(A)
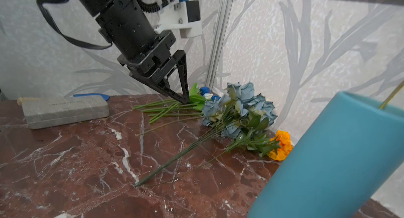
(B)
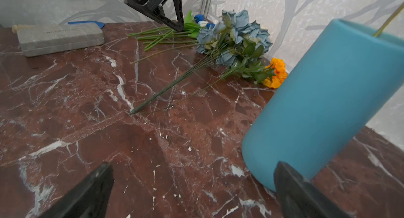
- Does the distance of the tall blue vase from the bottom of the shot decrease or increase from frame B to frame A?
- Decrease.
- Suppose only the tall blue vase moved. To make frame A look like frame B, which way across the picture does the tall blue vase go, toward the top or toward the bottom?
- Toward the top.
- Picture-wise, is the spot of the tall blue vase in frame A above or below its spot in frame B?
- Below.
